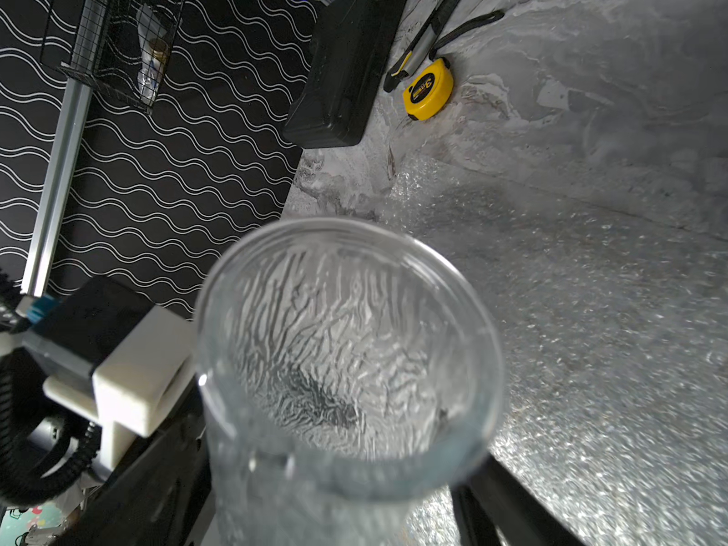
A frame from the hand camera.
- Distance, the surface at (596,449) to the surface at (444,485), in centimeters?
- Roughly 21.3 centimeters in a straight line.
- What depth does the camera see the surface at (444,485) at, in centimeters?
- 7.2 centimeters from the camera.
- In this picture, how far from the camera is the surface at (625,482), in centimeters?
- Approximately 21.3 centimeters.
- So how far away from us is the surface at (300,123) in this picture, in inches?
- Approximately 21.2 inches.
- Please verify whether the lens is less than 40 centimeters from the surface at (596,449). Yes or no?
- yes
